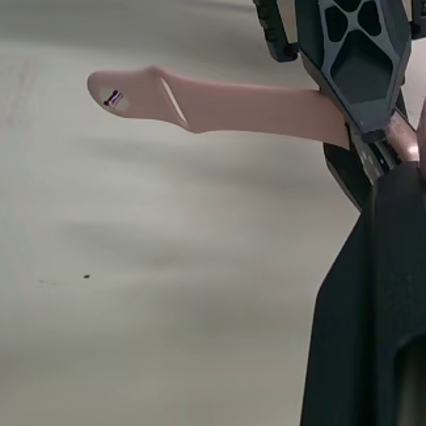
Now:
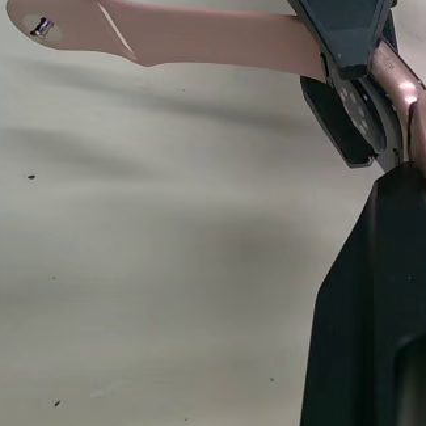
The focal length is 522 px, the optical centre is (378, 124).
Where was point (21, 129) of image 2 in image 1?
[77, 229]
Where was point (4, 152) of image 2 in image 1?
[65, 252]
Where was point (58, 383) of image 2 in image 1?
out of view
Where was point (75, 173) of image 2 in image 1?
[125, 266]
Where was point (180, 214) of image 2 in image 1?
[216, 295]
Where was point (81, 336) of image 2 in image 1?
[141, 411]
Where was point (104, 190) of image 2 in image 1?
[150, 279]
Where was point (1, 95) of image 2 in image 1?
[59, 200]
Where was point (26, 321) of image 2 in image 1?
[95, 401]
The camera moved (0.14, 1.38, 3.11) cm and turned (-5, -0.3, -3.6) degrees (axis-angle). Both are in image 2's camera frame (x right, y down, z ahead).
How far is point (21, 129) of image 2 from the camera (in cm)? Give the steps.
Same point in image 1: (77, 229)
Lens distortion: too large to triangulate
Depth ≈ 16.5 cm
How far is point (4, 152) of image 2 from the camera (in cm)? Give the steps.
Same point in image 1: (65, 252)
Lens distortion: too large to triangulate
Depth ≈ 15.8 cm
